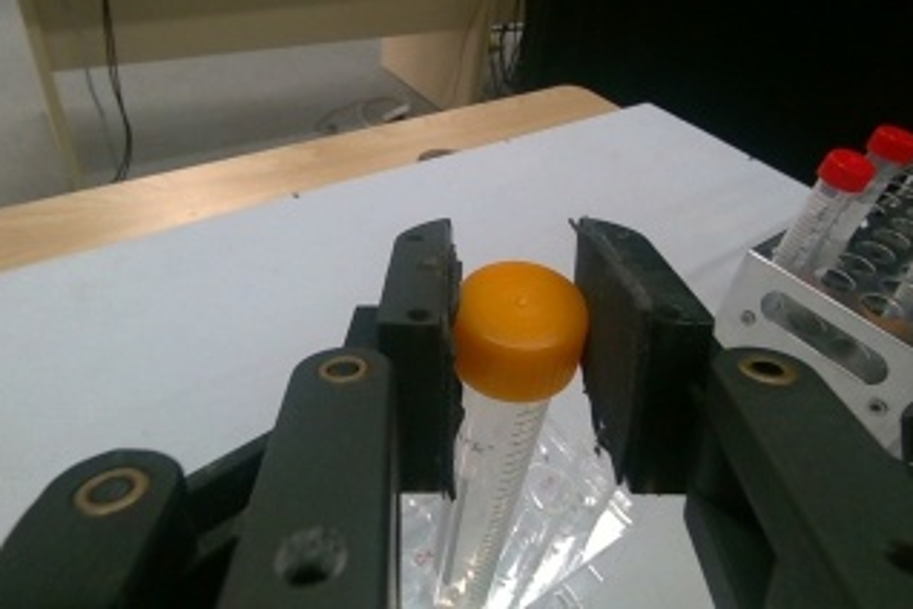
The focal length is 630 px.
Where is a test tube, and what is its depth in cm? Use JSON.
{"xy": [845, 170], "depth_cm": 28.0}
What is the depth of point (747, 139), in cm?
110.5
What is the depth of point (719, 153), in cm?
57.7
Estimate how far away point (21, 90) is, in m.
2.004
